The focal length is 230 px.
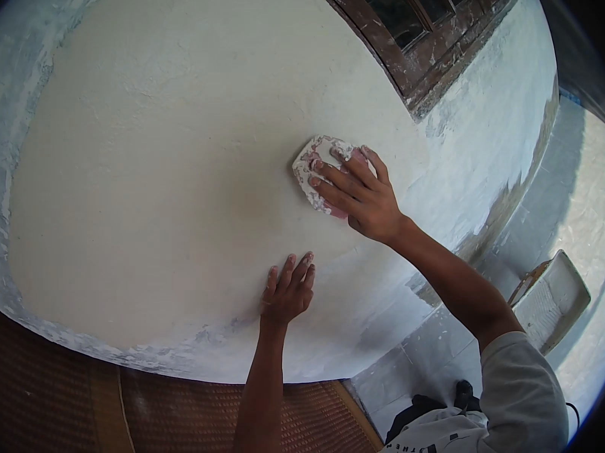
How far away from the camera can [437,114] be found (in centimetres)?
35.1

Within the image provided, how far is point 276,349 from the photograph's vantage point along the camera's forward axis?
40.0 cm

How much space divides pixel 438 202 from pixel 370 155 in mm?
338

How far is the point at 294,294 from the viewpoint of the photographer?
0.42 meters

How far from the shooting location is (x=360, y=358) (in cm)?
103.9

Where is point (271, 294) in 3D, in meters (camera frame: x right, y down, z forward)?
(-0.057, 0.129, 0.422)

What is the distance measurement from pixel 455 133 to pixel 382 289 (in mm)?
479

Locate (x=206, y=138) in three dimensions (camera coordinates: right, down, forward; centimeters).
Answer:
(-11.2, -10.6, 24.4)

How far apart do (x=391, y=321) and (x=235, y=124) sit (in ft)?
3.04

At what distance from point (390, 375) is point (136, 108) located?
1541 millimetres

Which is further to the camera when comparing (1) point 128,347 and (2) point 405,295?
(2) point 405,295

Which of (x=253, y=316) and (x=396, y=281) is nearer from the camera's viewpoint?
(x=253, y=316)

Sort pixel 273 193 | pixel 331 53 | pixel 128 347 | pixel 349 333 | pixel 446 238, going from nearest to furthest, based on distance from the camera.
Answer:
pixel 331 53, pixel 273 193, pixel 128 347, pixel 446 238, pixel 349 333

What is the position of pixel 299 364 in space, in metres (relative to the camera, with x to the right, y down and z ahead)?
(-0.001, 0.518, 0.760)

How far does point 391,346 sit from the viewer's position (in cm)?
115.6

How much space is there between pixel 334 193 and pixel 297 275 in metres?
0.20

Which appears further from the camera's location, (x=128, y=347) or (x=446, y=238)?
(x=446, y=238)

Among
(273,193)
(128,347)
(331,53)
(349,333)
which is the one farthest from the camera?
(349,333)

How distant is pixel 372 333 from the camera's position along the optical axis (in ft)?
2.79

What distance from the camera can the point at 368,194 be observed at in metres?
0.29

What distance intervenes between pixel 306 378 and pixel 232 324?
28.05 inches

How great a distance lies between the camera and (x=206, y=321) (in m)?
0.43

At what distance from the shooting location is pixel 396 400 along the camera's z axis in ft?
3.22
